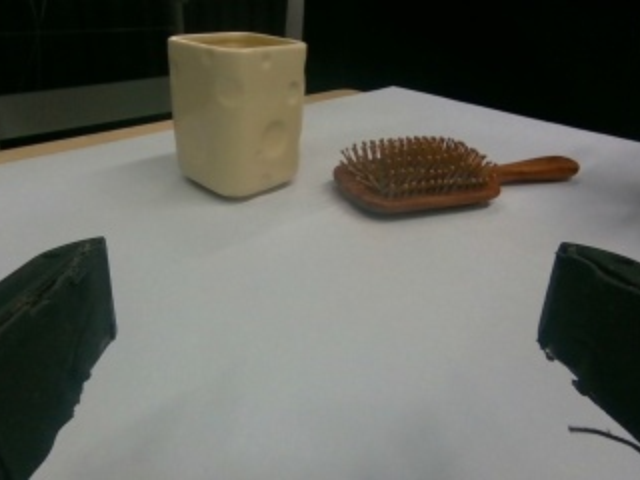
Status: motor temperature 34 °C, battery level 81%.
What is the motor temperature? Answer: The motor temperature is 34 °C.
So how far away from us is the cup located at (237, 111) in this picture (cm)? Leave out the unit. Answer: 29.4
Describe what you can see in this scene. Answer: A cream-coloured container with round dents in its sides and a brown wooden hairbrush sit on a white surface. Two dark gripper fingers show at the left and right edges, and the background is mostly dark.
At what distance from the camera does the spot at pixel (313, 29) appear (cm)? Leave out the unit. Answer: 151.5
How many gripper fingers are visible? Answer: Two gripper fingers are visible.
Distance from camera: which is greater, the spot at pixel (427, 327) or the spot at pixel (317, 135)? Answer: spot at pixel (317, 135)
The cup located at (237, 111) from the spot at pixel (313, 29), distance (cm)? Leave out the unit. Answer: 138.3
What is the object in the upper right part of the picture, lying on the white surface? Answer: It is a wooden hairbrush.
